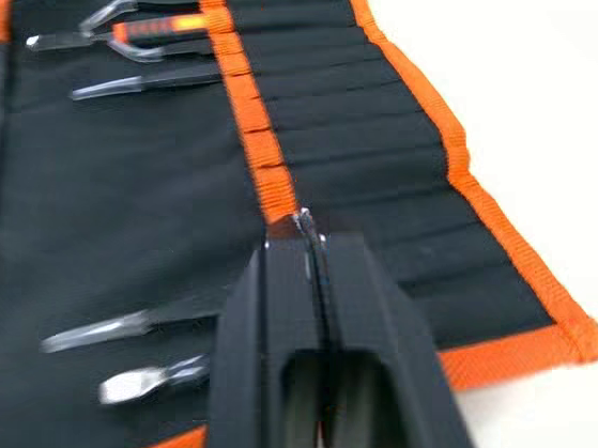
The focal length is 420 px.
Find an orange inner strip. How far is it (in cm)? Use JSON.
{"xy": [272, 176], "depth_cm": 13.7}
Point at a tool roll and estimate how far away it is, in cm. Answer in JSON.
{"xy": [72, 214], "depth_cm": 12.8}
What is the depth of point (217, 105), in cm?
15.9
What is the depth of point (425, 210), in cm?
13.1
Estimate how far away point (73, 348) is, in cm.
10.5
